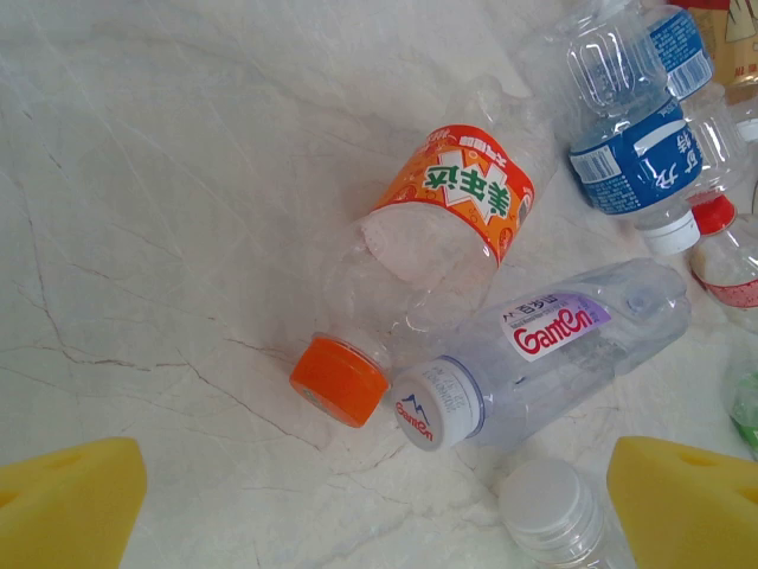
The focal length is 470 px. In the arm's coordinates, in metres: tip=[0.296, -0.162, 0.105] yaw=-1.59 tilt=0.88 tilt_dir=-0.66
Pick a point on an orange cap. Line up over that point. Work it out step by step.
Orange cap: pixel (333, 376)
Spot straight below the gripper: (230, 430)
Error right in the picture ≈ 0.019 m
Error up in the picture ≈ 0.018 m
Picture right, in the arm's axes = (cos(yaw), sin(yaw)) = (cos(-1.59), sin(-1.59)) = (-0.019, -1.000)
Picture up, in the arm's axes = (-sin(yaw), cos(yaw)) = (1.000, -0.019)
Move = error right * picture right + error up * picture up = 0.019 * (-0.019, -1.000) + 0.018 * (1.000, -0.019) = (0.018, -0.019) m
Target = tip + move = (0.296, -0.162) + (0.018, -0.019) = (0.314, -0.181) m
Length of the move = sqrt(0.018^2 + (-0.019)^2) = 0.026 m
Lined up before the move (within 0.02 m)? 0.026 >= 0.02, so no
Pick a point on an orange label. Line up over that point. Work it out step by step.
Orange label: pixel (462, 172)
Spot straight below the gripper: (230, 430)
Error right in the picture ≈ 0.057 m
Error up in the picture ≈ 0.088 m
Picture right, in the arm's axes = (cos(yaw), sin(yaw)) = (cos(-1.59), sin(-1.59)) = (-0.019, -1.000)
Picture up, in the arm's axes = (-sin(yaw), cos(yaw)) = (1.000, -0.019)
Move = error right * picture right + error up * picture up = 0.057 * (-0.019, -1.000) + 0.088 * (1.000, -0.019) = (0.087, -0.059) m
Target = tip + move = (0.296, -0.162) + (0.087, -0.059) = (0.383, -0.221) m
Length of the move = sqrt(0.087^2 + (-0.059)^2) = 0.105 m
Lined up before the move (within 0.02 m)? 0.105 >= 0.02, so no
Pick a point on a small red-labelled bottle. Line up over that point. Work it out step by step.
Small red-labelled bottle: pixel (725, 255)
Spot straight below the gripper: (230, 430)
Error right in the picture ≈ 0.350 m
Error up in the picture ≈ 0.107 m
Picture right, in the arm's axes = (cos(yaw), sin(yaw)) = (cos(-1.59), sin(-1.59)) = (-0.019, -1.000)
Picture up, in the arm's axes = (-sin(yaw), cos(yaw)) = (1.000, -0.019)
Move = error right * picture right + error up * picture up = 0.350 * (-0.019, -1.000) + 0.107 * (1.000, -0.019) = (0.100, -0.352) m
Target = tip + move = (0.296, -0.162) + (0.100, -0.352) = (0.396, -0.514) m
Length of the move = sqrt(0.100^2 + (-0.352)^2) = 0.366 m
Lined up before the move (within 0.02 m)? 0.366 >= 0.02, so no
